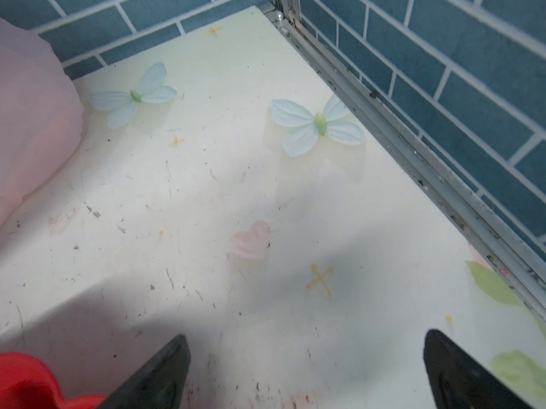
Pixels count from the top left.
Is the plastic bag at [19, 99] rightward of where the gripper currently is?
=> no
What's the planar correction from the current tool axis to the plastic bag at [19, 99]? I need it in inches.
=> 10.1 left, 2.8 up
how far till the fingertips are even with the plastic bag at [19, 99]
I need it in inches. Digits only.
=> 6.6
